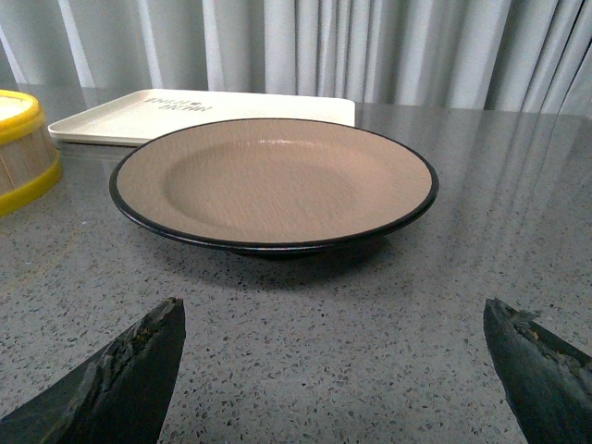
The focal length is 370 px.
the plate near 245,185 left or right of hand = left
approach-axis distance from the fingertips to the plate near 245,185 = 19.8 cm
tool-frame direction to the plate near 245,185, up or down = down
